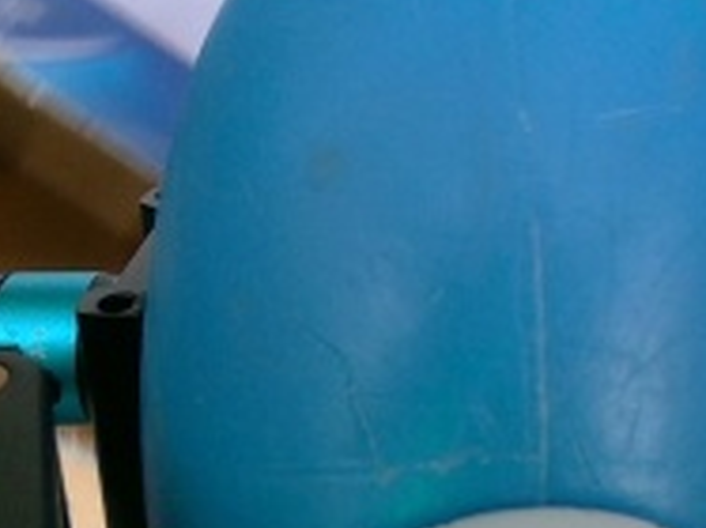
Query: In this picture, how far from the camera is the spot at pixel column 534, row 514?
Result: 6.2 cm
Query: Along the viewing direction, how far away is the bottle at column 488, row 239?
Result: 6.6 cm
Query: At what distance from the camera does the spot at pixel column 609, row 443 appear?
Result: 6.3 cm
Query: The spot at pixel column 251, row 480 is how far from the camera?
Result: 6.7 cm
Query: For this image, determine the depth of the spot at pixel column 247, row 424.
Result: 6.7 cm
